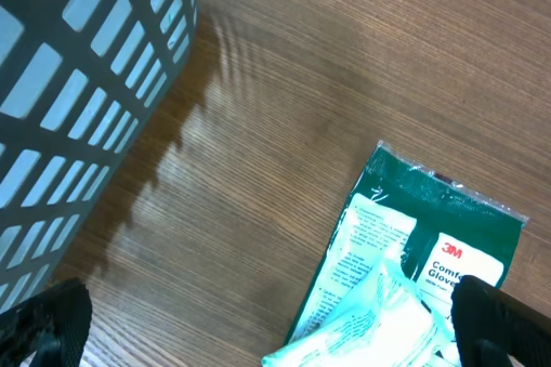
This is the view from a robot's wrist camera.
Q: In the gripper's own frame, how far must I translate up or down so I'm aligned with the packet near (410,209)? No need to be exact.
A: Down: 7 centimetres.
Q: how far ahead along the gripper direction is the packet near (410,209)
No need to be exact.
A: 16 centimetres.
